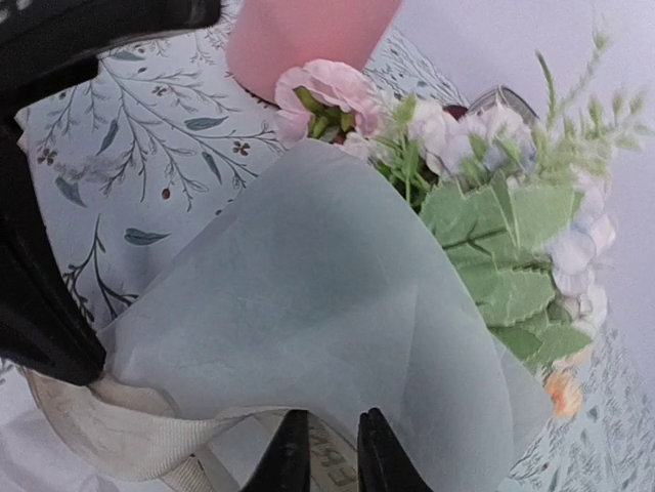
Question: Give the 3D distance separating the point at (128,438) and the point at (366,173). (Unit: mm)
Answer: Just about 135 mm.

Question: Report the point-to-point distance between the point at (425,193) and the point at (211,272). (Unit: mm)
Answer: Best guess: 88 mm.

Question: Which one is less deep in the scene, the point at (211,272) or the point at (366,173)?
Answer: Should be the point at (211,272).

Question: camera to the point at (128,438) distance pls
(Unit: mm)
Answer: Somewhere near 93 mm.

Question: The point at (425,193) — depth? (Unit: mm)
Answer: 137 mm, roughly.

Question: Less than 60 mm from the camera: is that where the point at (547,403) is?
Answer: No.

Question: Can you tell if the point at (561,87) is more than 260 mm away from the camera?
Answer: Yes.

